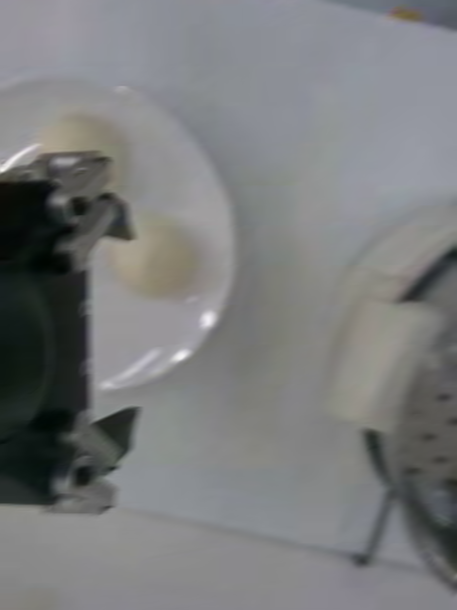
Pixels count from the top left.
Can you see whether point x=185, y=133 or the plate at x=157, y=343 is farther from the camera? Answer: The plate at x=157, y=343
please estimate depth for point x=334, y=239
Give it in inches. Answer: 16.5 inches
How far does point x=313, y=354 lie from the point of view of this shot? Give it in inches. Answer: 17.9 inches
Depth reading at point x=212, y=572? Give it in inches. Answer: 18.5 inches
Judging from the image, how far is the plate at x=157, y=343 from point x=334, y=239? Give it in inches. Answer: 8.5 inches
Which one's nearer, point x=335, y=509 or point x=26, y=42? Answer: Point x=26, y=42
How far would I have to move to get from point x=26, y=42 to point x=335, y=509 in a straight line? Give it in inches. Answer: 24.0 inches
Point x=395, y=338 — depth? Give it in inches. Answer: 9.5 inches
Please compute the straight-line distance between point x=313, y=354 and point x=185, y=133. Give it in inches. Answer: 10.4 inches
